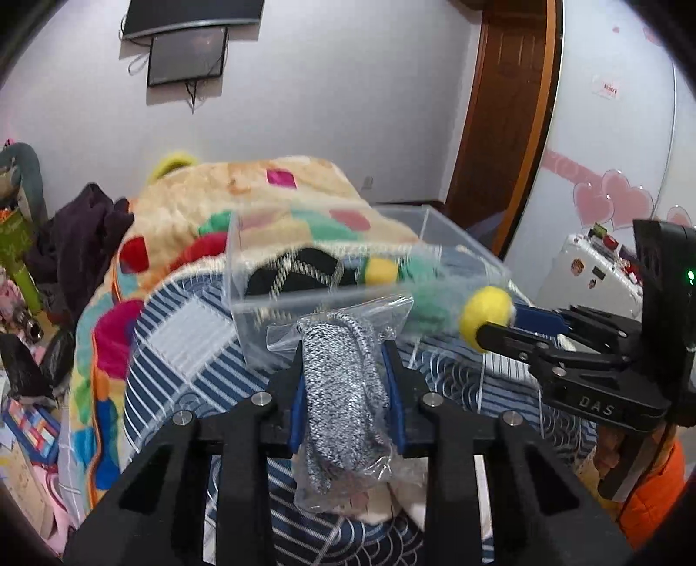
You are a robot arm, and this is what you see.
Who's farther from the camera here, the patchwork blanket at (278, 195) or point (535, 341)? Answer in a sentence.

My answer is the patchwork blanket at (278, 195).

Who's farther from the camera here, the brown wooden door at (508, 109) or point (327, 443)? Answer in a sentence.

My answer is the brown wooden door at (508, 109).

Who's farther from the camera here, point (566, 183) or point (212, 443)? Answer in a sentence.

My answer is point (566, 183).

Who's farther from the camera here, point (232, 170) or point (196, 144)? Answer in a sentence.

My answer is point (196, 144).

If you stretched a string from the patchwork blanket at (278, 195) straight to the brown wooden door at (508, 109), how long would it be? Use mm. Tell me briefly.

approx 1929 mm

